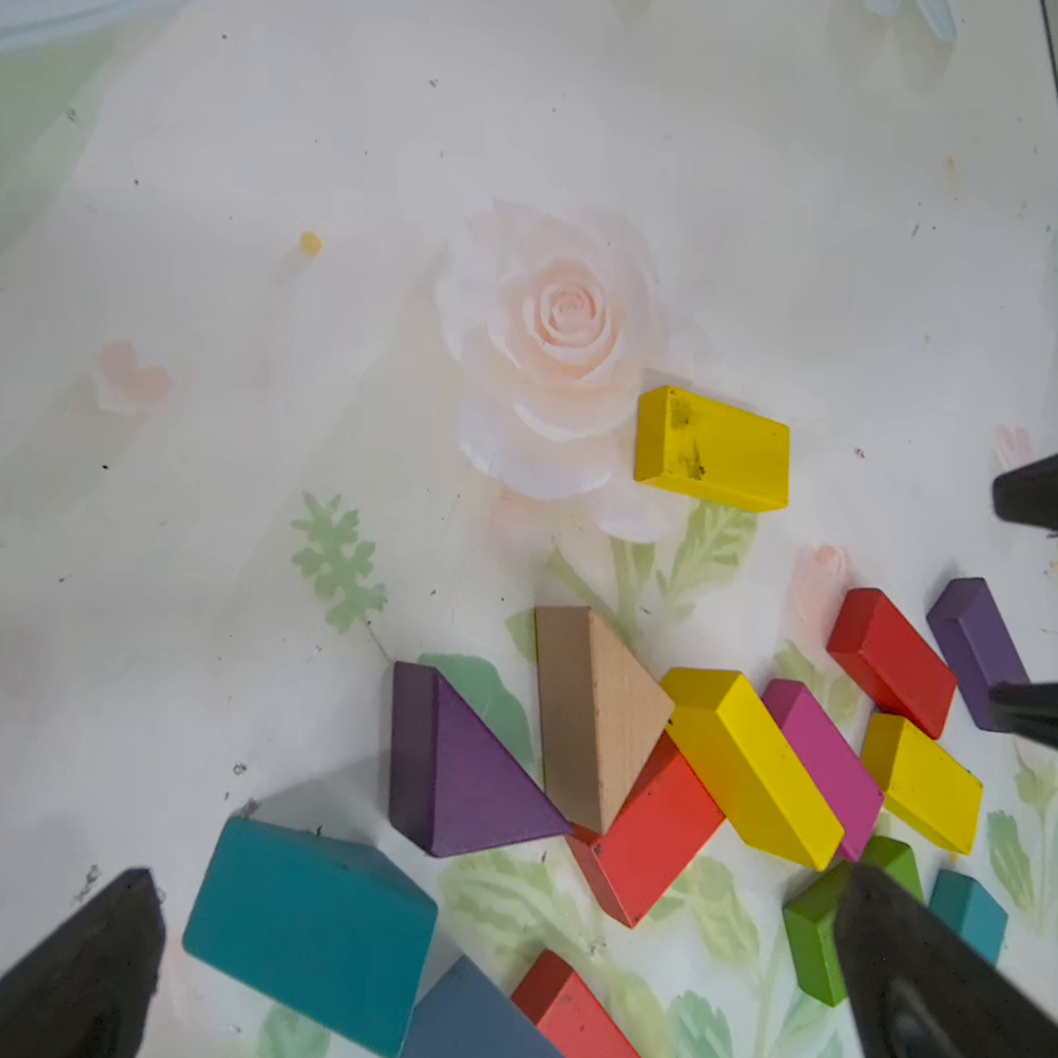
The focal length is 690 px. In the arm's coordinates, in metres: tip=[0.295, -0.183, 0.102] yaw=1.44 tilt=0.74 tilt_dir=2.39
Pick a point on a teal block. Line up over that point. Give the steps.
Teal block: at (314, 922)
Where the gripper would land: (335, 764)
Error right in the image: about -0.010 m
Error up in the image: about -0.026 m
Image right, in the arm's axes = (cos(yaw), sin(yaw)) = (cos(1.44), sin(1.44)) = (0.130, 0.991)
Image up, in the arm's axes = (-sin(yaw), cos(yaw)) = (-0.991, 0.130)
Move = error right * image right + error up * image up = -0.010 * (0.130, 0.991) + (-0.026) * (-0.991, 0.130) = (0.024, -0.013) m
Goal = tip + move = (0.295, -0.183) + (0.024, -0.013) = (0.319, -0.196) m
Distance to move = sqrt(0.024^2 + (-0.013)^2) = 0.027 m
Lined up before moving (within 0.02 m)? 0.027 >= 0.02, so no
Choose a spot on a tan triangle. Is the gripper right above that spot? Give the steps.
Tan triangle: at (607, 708)
Where the gripper would land: (335, 764)
Error right in the image: about 0.068 m
Error up in the image: about 0.012 m
Image right, in the arm's axes = (cos(yaw), sin(yaw)) = (cos(1.44), sin(1.44)) = (0.130, 0.991)
Image up, in the arm's axes = (-sin(yaw), cos(yaw)) = (-0.991, 0.130)
Move = error right * image right + error up * image up = 0.068 * (0.130, 0.991) + 0.012 * (-0.991, 0.130) = (-0.003, 0.069) m
Goal = tip + move = (0.295, -0.183) + (-0.003, 0.069) = (0.292, -0.114) m
Distance to move = sqrt((-0.003)^2 + 0.069^2) = 0.069 m
Lined up (within 0.02 m)? 0.069 >= 0.02, so no
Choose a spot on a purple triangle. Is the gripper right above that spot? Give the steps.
Purple triangle: at (471, 803)
Where the gripper would land: (335, 764)
Error right in the image: about 0.026 m
Error up in the image: about -0.006 m
Image right, in the arm's axes = (cos(yaw), sin(yaw)) = (cos(1.44), sin(1.44)) = (0.130, 0.991)
Image up, in the arm's axes = (-sin(yaw), cos(yaw)) = (-0.991, 0.130)
Move = error right * image right + error up * image up = 0.026 * (0.130, 0.991) + (-0.006) * (-0.991, 0.130) = (0.009, 0.025) m
Goal = tip + move = (0.295, -0.183) + (0.009, 0.025) = (0.304, -0.158) m
Distance to move = sqrt(0.009^2 + 0.025^2) = 0.027 m
Lined up (within 0.02 m)? 0.027 >= 0.02, so no
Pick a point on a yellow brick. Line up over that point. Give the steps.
Yellow brick: at (709, 448)
Where the gripper would land: (335, 764)
Error right in the image: about 0.124 m
Error up in the image: about 0.089 m
Image right, in the arm's axes = (cos(yaw), sin(yaw)) = (cos(1.44), sin(1.44)) = (0.130, 0.991)
Image up, in the arm's axes = (-sin(yaw), cos(yaw)) = (-0.991, 0.130)
Move = error right * image right + error up * image up = 0.124 * (0.130, 0.991) + 0.089 * (-0.991, 0.130) = (-0.072, 0.134) m
Goal = tip + move = (0.295, -0.183) + (-0.072, 0.134) = (0.223, -0.049) m
Distance to move = sqrt((-0.072)^2 + 0.134^2) = 0.152 m
Lined up before moving (within 0.02 m)? 0.152 >= 0.02, so no
